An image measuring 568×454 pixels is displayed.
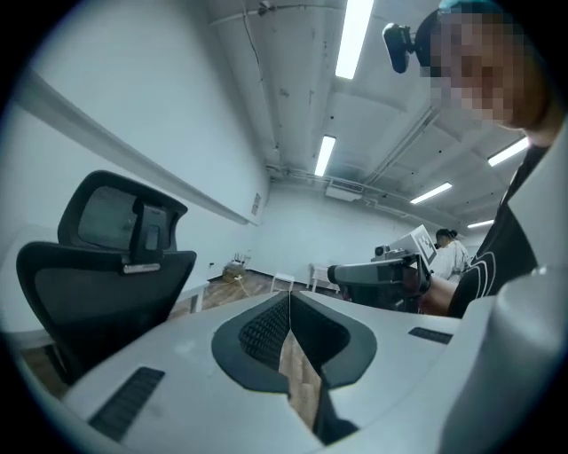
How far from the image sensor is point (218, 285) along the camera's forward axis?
229.5 centimetres

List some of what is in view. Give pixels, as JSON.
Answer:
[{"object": "chair", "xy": [103, 275]}]

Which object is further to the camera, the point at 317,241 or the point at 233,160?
the point at 317,241

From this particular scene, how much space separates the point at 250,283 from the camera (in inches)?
113.04

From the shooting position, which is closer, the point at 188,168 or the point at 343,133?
the point at 188,168

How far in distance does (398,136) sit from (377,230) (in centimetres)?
268.9

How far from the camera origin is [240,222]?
292.4cm

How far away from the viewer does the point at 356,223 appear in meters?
3.704

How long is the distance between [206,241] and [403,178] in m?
4.726

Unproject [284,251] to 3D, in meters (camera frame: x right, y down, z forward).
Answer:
(-0.039, 0.717, 3.776)

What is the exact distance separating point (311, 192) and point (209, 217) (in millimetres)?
2998

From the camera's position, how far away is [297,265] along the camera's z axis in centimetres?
369.0

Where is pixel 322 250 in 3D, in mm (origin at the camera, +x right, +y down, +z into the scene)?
(1042, 687, 3689)

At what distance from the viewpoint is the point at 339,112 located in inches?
67.75

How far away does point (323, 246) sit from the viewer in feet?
12.143

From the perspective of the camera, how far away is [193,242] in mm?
1630

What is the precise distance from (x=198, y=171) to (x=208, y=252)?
4.210 feet

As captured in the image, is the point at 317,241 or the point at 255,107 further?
the point at 317,241
